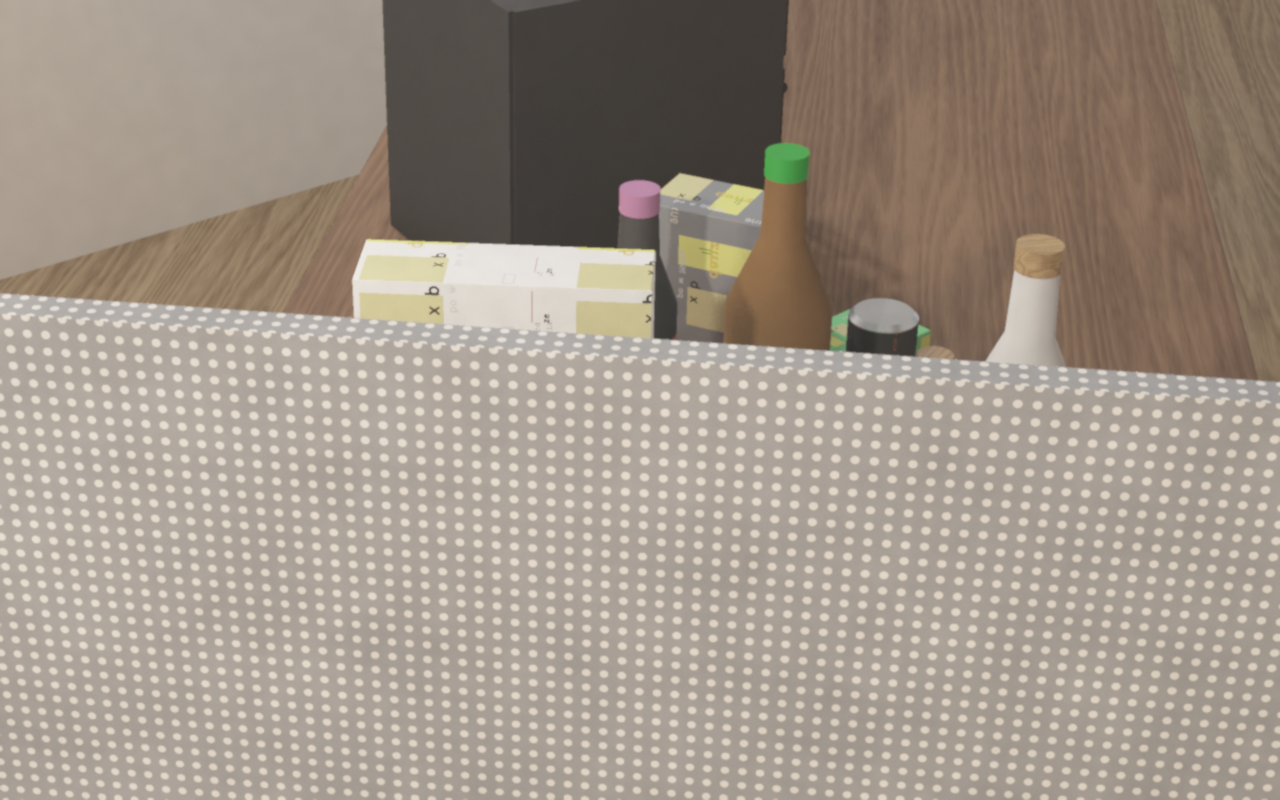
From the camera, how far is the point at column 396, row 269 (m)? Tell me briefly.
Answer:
1.4 m.
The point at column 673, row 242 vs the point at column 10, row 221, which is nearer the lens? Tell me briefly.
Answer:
Going with the point at column 673, row 242.
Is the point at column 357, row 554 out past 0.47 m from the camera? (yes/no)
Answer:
yes
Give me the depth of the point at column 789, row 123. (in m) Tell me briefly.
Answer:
It's 2.4 m away.
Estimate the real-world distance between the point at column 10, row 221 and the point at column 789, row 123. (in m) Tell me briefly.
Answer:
Around 1.9 m.
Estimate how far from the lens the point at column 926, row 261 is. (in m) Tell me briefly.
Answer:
Roughly 2.1 m from the viewpoint.
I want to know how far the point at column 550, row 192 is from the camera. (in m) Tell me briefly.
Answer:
Maybe 1.9 m.
